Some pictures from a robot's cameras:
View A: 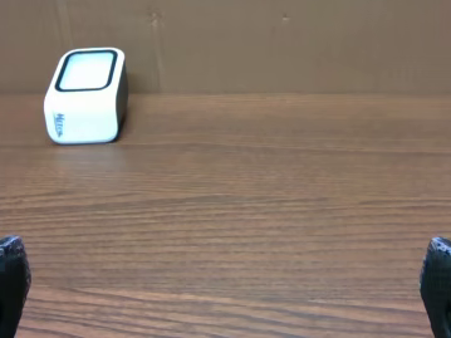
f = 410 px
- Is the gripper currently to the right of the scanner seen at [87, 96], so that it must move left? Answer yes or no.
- yes
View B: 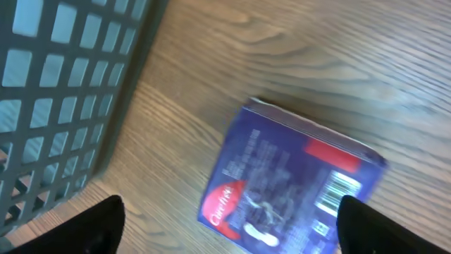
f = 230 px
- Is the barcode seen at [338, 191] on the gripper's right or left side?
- right
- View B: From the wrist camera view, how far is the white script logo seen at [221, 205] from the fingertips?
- 4.6 in
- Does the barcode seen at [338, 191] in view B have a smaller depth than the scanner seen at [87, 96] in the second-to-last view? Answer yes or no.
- yes
